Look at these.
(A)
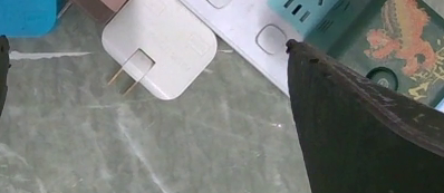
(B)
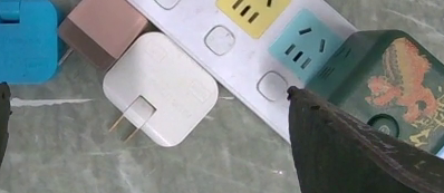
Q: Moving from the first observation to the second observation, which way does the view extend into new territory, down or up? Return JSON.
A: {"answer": "up"}
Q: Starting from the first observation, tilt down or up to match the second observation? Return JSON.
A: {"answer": "up"}
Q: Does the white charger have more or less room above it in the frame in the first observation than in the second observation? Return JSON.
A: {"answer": "less"}
